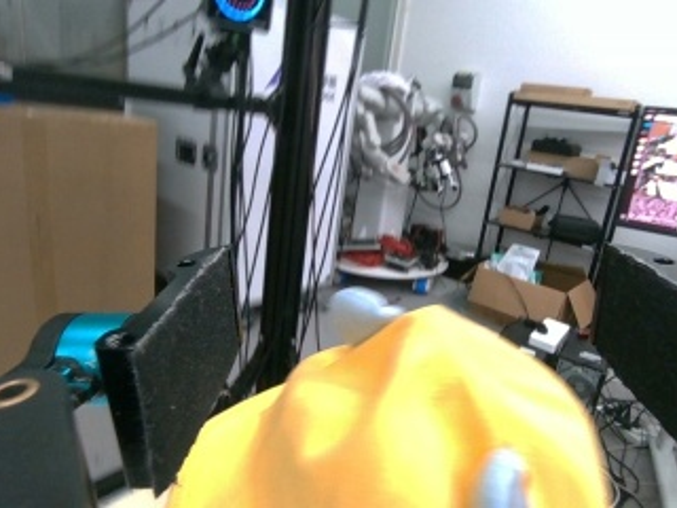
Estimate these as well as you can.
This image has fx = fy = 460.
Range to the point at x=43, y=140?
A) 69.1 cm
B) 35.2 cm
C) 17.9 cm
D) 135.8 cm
D
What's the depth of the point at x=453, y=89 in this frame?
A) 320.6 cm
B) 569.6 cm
A
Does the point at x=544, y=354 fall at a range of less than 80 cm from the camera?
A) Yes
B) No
B
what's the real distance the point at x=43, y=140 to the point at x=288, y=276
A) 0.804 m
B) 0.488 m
A
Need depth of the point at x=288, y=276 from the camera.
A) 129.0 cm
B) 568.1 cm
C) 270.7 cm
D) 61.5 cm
A
